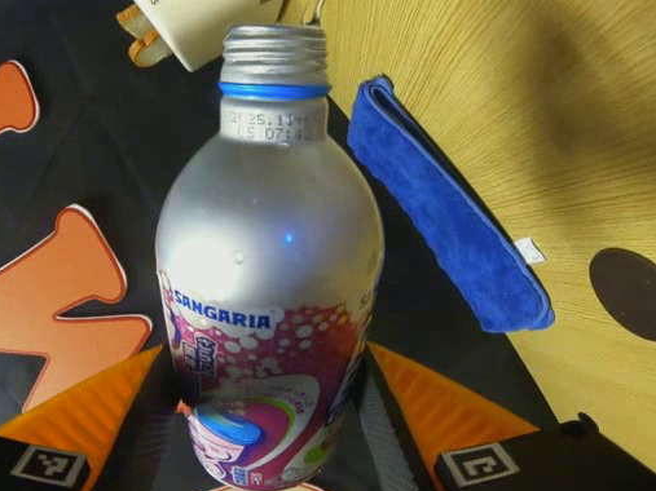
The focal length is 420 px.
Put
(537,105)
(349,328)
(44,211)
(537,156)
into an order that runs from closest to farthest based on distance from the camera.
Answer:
1. (349,328)
2. (537,105)
3. (537,156)
4. (44,211)

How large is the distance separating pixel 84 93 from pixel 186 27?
24.4cm

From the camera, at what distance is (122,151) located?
18.99 inches

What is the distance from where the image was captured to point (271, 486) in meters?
0.131

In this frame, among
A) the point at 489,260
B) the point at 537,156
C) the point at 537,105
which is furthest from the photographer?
the point at 489,260

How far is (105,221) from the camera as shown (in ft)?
1.552

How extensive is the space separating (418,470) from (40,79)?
2.014 feet

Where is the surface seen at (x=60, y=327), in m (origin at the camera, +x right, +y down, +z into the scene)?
(-0.342, 0.139, 0.455)

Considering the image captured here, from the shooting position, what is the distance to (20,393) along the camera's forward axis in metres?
0.444

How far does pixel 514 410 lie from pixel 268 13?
0.689 m

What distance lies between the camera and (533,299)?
1.142 ft

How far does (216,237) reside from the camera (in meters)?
0.082

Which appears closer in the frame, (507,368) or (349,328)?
(349,328)

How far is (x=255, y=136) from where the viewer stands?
0.084 metres

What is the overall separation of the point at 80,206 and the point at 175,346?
0.465m

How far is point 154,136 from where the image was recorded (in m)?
0.488

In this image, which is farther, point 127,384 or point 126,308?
point 126,308

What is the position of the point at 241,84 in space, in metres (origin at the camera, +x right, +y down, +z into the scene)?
(-0.018, -0.038, 0.079)

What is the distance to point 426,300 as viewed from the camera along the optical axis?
0.521 metres

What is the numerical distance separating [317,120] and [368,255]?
0.119 feet

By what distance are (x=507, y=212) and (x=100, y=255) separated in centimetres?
46.0

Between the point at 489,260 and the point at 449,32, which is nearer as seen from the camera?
the point at 449,32

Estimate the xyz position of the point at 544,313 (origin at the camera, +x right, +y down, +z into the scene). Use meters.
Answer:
(0.204, 0.079, 0.350)
